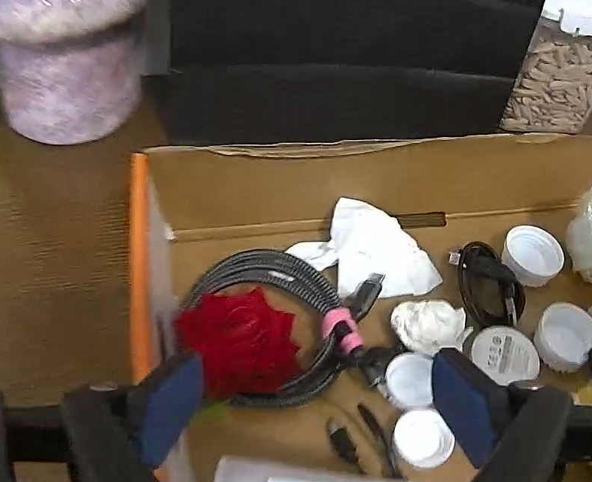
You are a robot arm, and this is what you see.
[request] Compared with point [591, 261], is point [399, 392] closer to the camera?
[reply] Yes
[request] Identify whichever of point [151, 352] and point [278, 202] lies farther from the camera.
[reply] Point [278, 202]
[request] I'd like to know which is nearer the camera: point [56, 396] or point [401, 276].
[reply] Point [56, 396]
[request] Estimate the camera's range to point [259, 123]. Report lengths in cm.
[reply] 39.4 centimetres
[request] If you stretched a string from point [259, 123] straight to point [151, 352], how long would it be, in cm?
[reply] 22.4 centimetres
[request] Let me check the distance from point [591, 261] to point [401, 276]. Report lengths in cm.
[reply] 12.4 centimetres
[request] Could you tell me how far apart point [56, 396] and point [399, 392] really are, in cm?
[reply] 17.4 centimetres
